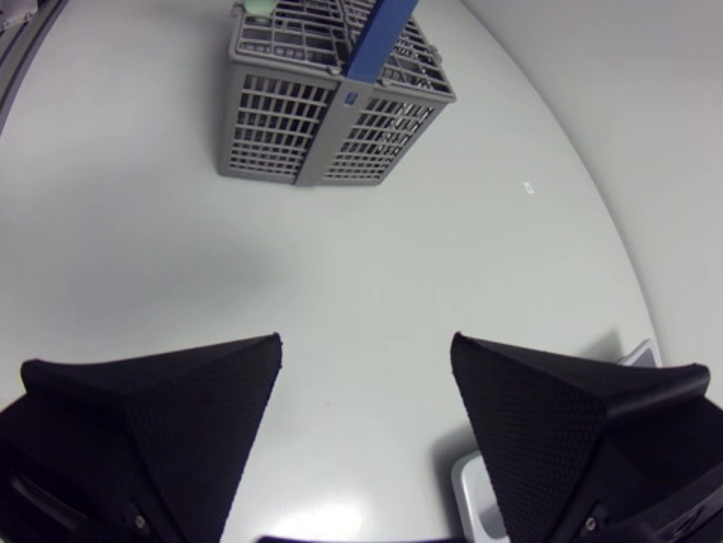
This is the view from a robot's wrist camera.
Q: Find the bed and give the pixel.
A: No bed in view, so I can't say.
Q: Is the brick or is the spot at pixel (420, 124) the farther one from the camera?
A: I can't see the brick here.
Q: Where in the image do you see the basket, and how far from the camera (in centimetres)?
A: (332, 104), 18.5 cm
